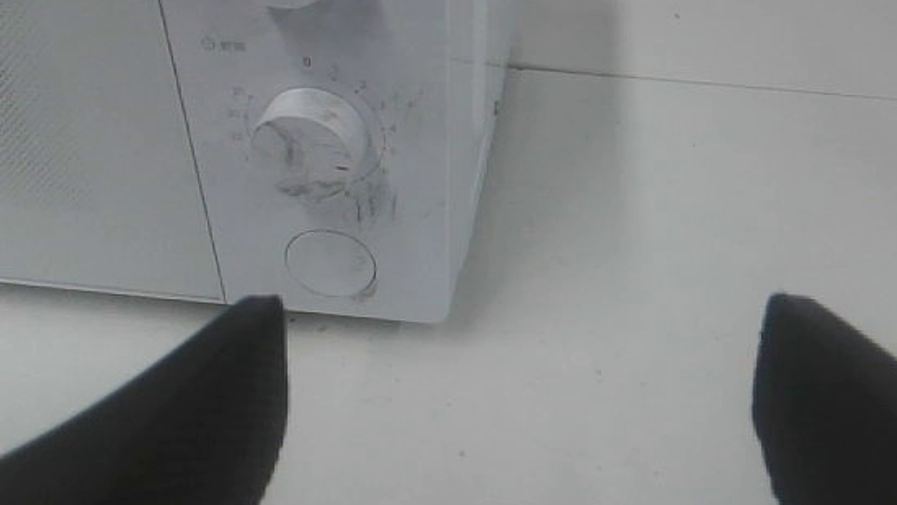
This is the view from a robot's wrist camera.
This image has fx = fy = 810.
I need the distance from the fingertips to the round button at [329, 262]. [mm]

216 mm

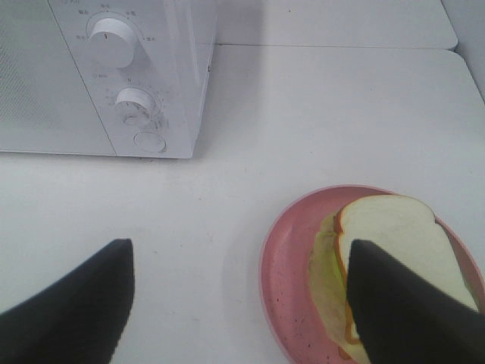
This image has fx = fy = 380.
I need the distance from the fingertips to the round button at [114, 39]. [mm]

250 mm

